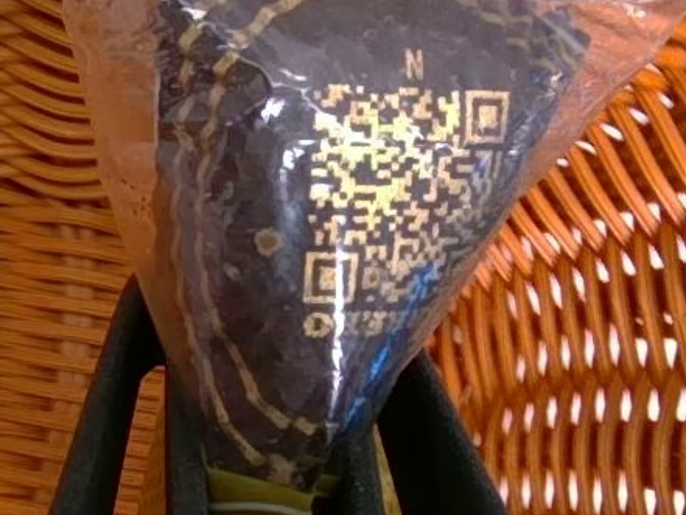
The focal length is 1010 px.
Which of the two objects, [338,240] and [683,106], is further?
[683,106]

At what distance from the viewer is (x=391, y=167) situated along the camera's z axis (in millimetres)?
82

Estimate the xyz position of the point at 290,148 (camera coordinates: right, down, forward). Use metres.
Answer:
(-0.004, -0.008, 0.079)

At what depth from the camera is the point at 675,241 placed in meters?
0.171

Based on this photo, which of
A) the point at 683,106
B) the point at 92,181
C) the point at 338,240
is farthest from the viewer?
the point at 92,181

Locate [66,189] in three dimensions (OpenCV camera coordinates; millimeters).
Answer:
(-54, -14, 194)

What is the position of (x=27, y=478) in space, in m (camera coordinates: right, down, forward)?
(-0.061, 0.043, 0.186)

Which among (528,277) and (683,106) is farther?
(528,277)

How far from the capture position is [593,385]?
0.181m

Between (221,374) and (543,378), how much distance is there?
11.6 centimetres

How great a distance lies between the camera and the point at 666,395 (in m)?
0.169

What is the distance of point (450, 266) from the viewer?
87 millimetres

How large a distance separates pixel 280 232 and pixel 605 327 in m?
0.112

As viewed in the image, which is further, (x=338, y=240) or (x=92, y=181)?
(x=92, y=181)

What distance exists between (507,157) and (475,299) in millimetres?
124

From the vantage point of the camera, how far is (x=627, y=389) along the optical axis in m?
0.175

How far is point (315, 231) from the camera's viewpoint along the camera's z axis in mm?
81

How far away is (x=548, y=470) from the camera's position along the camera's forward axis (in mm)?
187

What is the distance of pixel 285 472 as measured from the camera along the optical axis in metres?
0.088

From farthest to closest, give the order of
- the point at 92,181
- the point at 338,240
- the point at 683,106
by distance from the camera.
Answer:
1. the point at 92,181
2. the point at 683,106
3. the point at 338,240

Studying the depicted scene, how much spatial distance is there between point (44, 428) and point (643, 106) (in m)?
0.119

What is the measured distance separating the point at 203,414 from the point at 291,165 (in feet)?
0.080

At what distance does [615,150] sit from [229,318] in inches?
4.30
